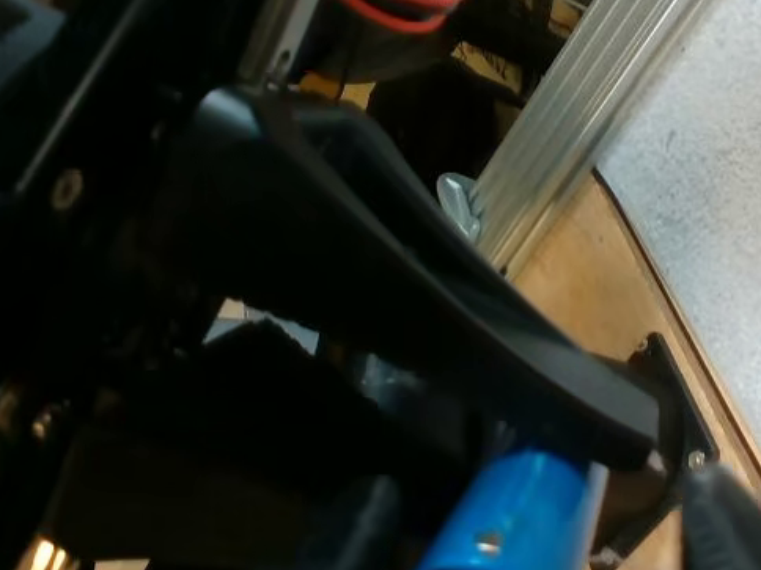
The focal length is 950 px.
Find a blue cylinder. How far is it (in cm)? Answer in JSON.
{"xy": [507, 558], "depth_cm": 10.3}
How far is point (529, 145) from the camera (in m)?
0.59
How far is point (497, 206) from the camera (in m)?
0.61
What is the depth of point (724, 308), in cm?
42.5
